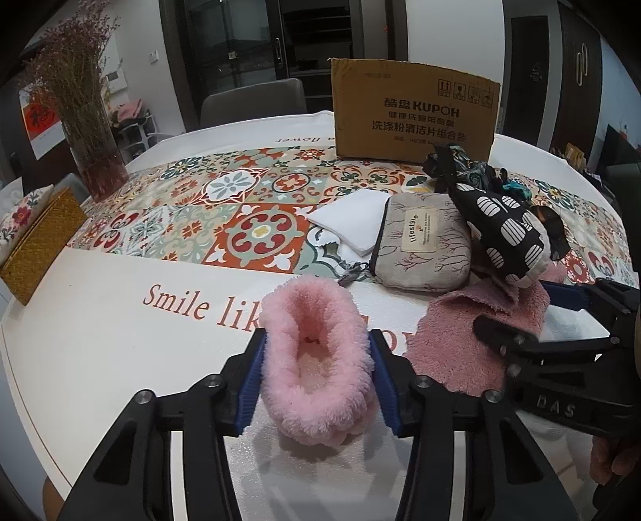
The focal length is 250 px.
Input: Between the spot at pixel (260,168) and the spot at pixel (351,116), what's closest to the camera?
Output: the spot at pixel (351,116)
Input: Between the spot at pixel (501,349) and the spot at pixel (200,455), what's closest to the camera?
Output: the spot at pixel (200,455)
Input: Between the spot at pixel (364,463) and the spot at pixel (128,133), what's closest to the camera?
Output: the spot at pixel (364,463)
